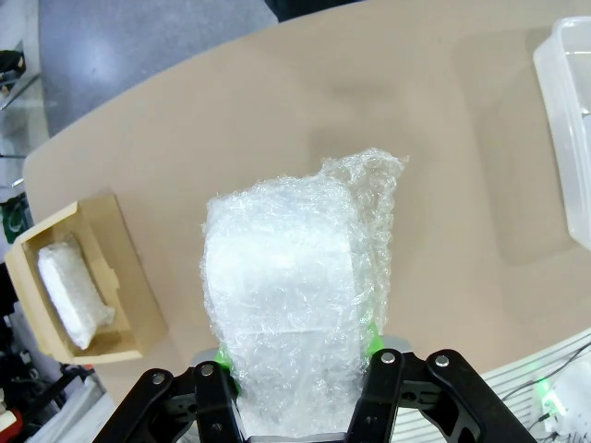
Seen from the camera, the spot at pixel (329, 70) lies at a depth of 404 millimeters.
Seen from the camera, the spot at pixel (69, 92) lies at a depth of 1390 millimeters.
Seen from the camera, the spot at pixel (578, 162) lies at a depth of 318 millimeters.
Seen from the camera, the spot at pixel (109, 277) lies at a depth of 418 millimeters.
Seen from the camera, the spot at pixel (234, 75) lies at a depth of 420 millimeters.
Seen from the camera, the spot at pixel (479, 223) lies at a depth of 419 millimeters.
